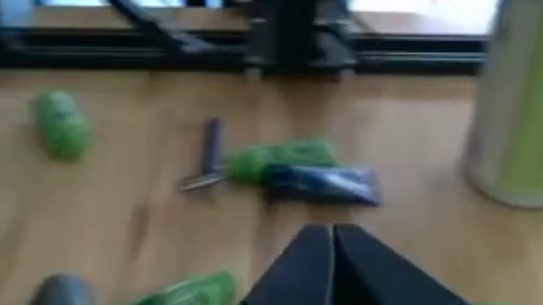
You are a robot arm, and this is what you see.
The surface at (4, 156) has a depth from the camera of 58.7 cm.
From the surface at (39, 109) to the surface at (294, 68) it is 27.3 cm.
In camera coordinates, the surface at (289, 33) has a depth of 70.3 cm.
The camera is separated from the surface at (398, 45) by 75.5 cm.
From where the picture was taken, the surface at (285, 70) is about 71.0 cm away.
